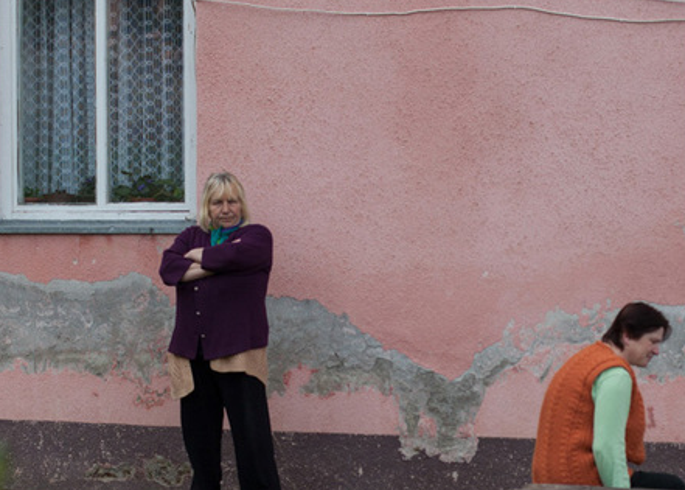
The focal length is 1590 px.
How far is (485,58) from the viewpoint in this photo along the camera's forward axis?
8841 millimetres

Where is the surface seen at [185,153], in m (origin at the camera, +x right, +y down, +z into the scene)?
(-0.92, -0.53, 9.59)

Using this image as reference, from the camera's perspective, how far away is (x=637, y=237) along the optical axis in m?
8.53

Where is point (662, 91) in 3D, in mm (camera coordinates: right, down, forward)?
(1719, -831, 8539)

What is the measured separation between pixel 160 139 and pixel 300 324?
1500mm

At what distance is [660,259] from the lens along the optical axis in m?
8.49

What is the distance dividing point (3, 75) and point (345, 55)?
223 centimetres

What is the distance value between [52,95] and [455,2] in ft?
8.76

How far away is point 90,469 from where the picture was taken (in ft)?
31.0

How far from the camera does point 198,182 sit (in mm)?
9440

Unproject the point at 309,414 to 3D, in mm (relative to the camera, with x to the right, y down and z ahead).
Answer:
(-186, 960, 9063)

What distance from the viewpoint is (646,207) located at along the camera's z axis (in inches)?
335

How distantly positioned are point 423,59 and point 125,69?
78.3 inches

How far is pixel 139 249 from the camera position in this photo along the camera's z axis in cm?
938

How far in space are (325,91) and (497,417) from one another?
208 centimetres

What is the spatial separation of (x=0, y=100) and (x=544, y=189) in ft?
11.2

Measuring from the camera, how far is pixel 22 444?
9.60 m

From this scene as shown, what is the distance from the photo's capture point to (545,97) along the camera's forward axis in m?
8.72
